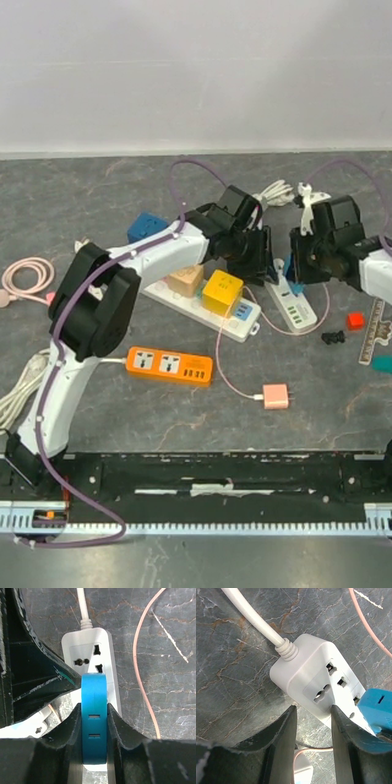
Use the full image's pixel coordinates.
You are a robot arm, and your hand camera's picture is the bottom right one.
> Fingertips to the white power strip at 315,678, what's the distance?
34 mm
